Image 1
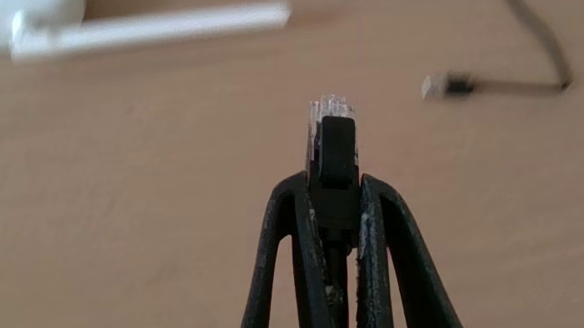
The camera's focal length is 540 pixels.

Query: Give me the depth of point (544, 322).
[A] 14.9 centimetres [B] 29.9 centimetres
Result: B
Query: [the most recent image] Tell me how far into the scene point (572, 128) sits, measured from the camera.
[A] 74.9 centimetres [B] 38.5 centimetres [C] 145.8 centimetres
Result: B
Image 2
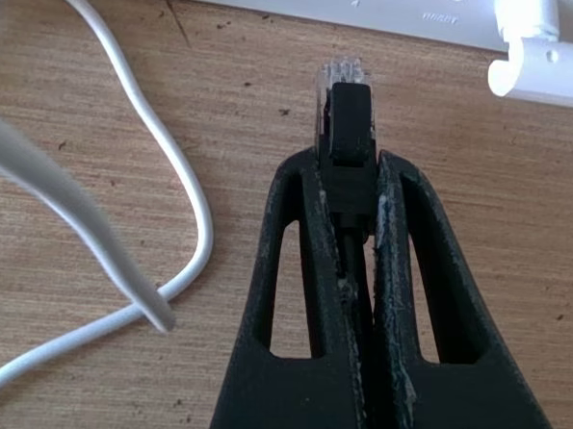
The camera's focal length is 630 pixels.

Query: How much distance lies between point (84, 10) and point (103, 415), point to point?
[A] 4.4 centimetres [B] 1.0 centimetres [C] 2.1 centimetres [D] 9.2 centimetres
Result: D
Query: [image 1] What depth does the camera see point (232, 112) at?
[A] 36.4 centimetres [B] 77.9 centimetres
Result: A
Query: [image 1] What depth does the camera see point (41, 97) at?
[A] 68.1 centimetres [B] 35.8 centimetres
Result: B
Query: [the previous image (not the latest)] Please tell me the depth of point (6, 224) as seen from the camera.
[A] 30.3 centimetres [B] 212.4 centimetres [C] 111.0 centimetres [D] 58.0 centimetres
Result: A
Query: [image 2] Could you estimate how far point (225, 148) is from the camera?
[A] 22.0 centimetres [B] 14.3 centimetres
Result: B
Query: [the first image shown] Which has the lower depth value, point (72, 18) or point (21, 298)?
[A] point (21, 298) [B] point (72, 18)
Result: A
